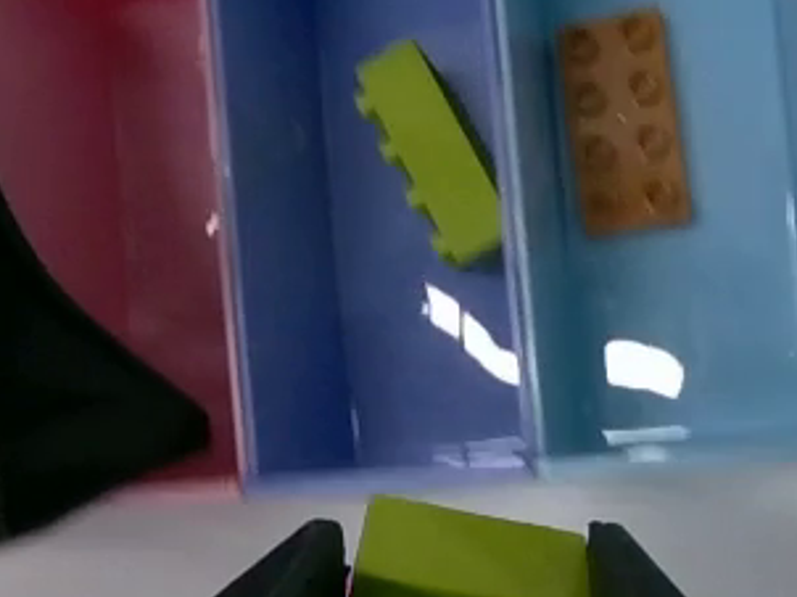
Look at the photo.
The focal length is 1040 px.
### Tell me the width of the amber lego in the real world. If it isn't there, say 'n/a'.
3.2cm

